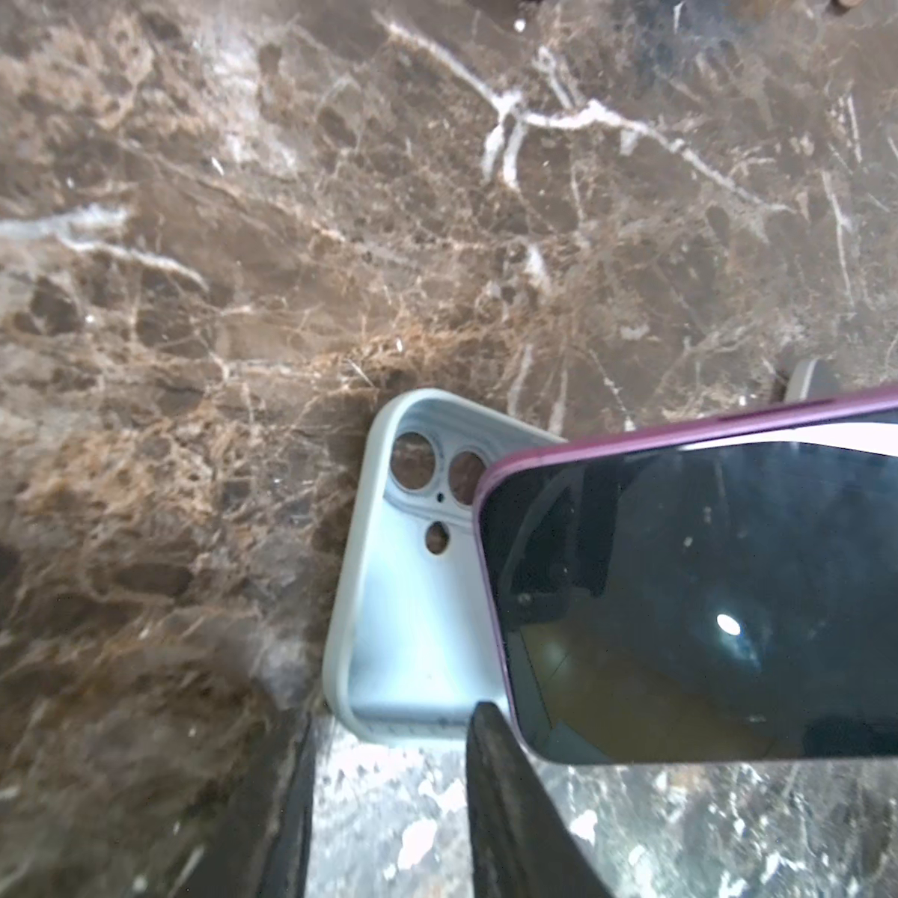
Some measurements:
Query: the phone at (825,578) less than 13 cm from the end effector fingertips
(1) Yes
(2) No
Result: (1) Yes
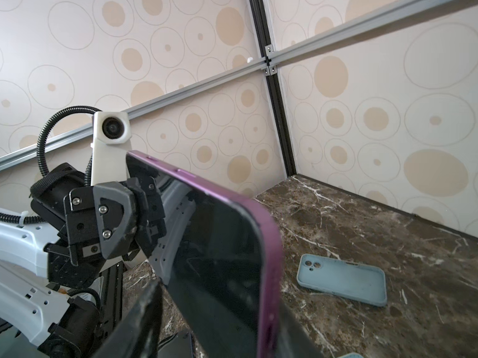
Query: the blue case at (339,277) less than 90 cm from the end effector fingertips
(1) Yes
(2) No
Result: (1) Yes
